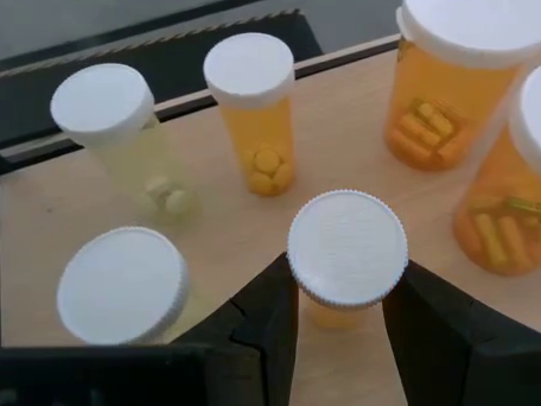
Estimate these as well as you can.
Input: How far is it from the point at column 53, row 235 over to the small orange medicine bottle near column 347, row 253? (in millimeters)
Output: approx. 133 millimetres
Input: How far is it from the point at column 106, row 213 over to the point at column 363, row 205? (in millimeters)
Output: approx. 120 millimetres
Input: How far is it from the point at column 91, row 286 over to the point at column 402, row 248? (in millimeters)
Output: approx. 66 millimetres
Input: How far is it from the point at column 278, row 216 over to the point at column 135, row 209? (in millimeters)
Output: approx. 60 millimetres
Input: how far away is the small orange medicine bottle near column 347, row 253 from the camera in this shot
(in millimeters)
Output: approx. 82 millimetres
Input: camera to the point at column 91, row 286 distance pls
(in millimeters)
Output: approx. 83 millimetres
Input: Please tell me whether the point at column 135, row 209 or the point at column 363, row 205 is farther from the camera.
Output: the point at column 135, row 209
